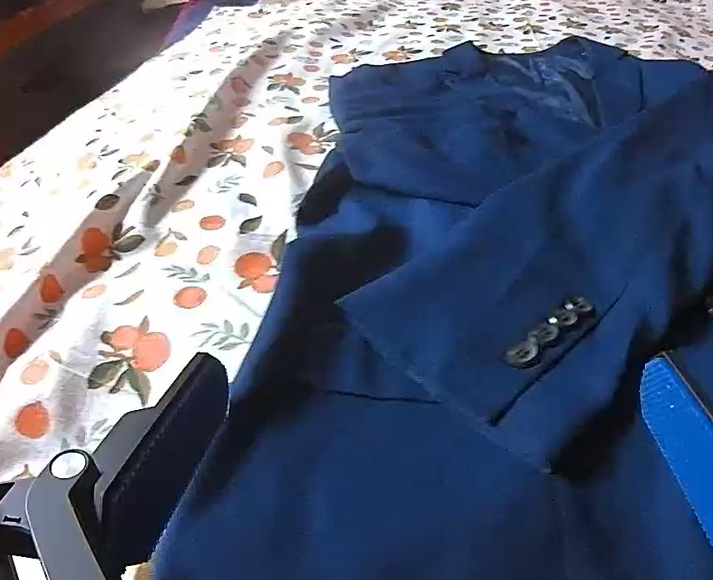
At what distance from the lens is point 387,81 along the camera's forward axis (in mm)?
506

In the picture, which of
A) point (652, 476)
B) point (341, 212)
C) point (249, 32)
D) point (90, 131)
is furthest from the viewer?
point (249, 32)

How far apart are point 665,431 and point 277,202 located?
1.086 ft

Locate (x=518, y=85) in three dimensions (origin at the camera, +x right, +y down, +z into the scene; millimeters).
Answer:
(176, -223, 504)

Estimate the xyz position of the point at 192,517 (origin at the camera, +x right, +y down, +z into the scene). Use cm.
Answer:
(-6.2, 8.5, 16.7)

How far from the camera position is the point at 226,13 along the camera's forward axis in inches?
39.49

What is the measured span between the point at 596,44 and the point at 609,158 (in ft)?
1.007

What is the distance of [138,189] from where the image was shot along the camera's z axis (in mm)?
395

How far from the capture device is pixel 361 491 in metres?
0.181

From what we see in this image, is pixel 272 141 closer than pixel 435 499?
No

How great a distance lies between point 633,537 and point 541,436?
0.184ft

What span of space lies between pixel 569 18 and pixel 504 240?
67.9cm

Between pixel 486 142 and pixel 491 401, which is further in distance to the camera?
pixel 486 142

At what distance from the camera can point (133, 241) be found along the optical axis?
0.358 m

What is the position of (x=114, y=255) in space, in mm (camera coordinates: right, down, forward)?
(-183, -20, 349)

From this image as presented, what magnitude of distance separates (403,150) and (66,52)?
132.7 cm

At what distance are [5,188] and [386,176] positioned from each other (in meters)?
0.447

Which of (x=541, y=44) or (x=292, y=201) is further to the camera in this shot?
(x=541, y=44)

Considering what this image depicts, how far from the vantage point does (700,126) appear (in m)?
0.378

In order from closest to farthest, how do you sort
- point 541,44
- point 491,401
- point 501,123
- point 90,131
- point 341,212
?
point 491,401, point 341,212, point 501,123, point 90,131, point 541,44

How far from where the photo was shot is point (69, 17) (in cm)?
115.5

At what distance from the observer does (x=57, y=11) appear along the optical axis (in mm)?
1103

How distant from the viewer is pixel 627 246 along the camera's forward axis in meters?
0.261
